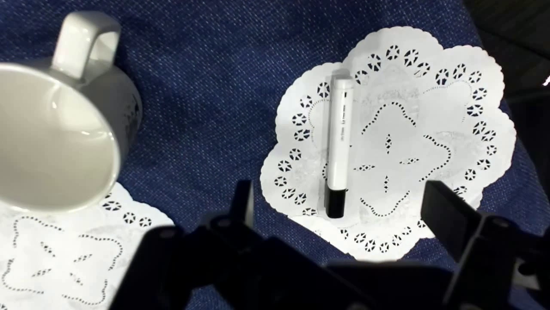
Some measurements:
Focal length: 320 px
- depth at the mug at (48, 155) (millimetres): 232
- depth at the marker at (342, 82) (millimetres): 279
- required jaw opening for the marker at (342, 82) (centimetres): 2.1
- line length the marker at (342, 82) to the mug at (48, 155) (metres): 0.239
